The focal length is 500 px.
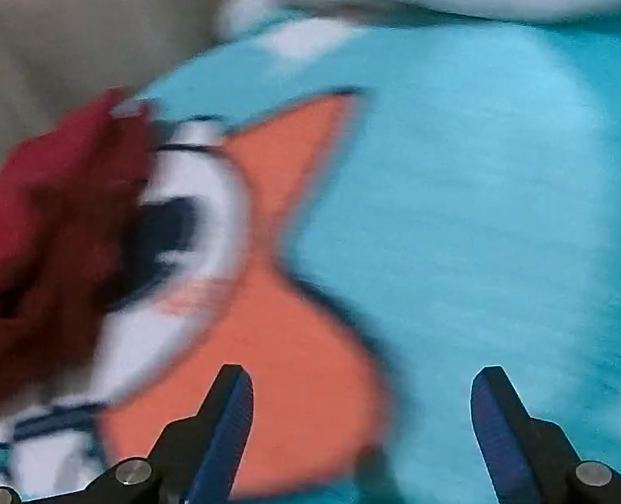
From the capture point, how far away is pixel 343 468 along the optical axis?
0.564 feet

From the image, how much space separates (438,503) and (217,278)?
15.9 centimetres

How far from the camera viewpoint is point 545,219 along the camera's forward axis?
181 mm

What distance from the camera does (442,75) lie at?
252 millimetres

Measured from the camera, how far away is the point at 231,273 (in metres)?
0.255

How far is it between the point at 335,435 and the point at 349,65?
0.230 meters

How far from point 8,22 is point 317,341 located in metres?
0.470

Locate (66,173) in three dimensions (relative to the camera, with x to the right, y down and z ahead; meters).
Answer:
(-0.159, -0.049, 0.290)

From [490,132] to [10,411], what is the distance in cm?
34.3

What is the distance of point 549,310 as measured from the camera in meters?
0.164

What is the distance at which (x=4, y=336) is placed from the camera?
222mm

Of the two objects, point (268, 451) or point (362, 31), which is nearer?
point (268, 451)

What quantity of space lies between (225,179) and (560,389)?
0.745 ft

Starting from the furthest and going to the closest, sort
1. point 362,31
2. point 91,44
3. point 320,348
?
point 91,44 → point 362,31 → point 320,348

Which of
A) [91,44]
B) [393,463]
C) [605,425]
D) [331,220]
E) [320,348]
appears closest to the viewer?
[605,425]

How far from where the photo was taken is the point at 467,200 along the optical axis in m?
0.204

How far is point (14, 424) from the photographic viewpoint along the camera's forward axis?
0.897 ft

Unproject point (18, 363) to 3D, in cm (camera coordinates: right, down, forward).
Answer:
(-18.0, 6.8, 26.0)

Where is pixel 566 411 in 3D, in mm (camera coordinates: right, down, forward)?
(85, 54, 144)

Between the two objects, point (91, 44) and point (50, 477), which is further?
point (91, 44)

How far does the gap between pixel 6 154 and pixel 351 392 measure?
0.580 meters

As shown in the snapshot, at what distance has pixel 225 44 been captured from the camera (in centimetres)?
42.1

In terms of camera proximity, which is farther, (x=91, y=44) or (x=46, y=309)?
(x=91, y=44)
